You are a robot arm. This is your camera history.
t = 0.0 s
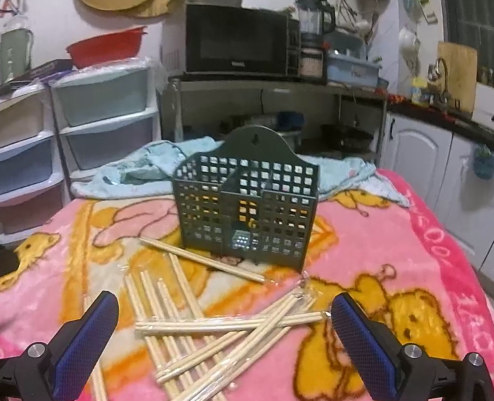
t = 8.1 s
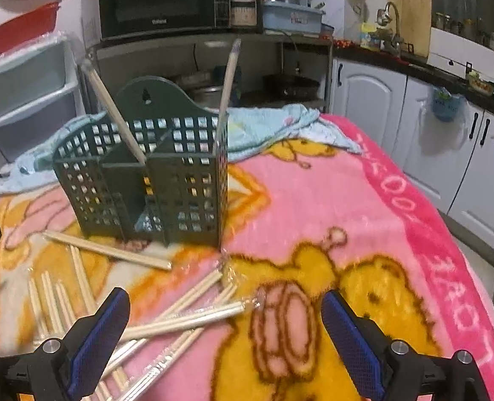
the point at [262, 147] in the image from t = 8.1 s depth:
44.9 cm
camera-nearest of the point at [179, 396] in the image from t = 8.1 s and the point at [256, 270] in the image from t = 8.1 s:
the point at [179, 396] in the image from t = 8.1 s
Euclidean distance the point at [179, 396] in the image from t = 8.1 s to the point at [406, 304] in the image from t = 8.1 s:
21.9 cm
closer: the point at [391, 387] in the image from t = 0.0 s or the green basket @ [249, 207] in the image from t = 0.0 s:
the point at [391, 387] in the image from t = 0.0 s
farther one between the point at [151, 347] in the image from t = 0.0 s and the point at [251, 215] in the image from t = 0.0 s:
the point at [251, 215] in the image from t = 0.0 s
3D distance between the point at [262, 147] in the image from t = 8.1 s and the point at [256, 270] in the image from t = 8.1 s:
26.0 cm
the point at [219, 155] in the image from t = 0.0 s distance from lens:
36.2 cm
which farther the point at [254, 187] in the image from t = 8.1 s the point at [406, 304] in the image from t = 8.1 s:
the point at [254, 187] in the image from t = 8.1 s
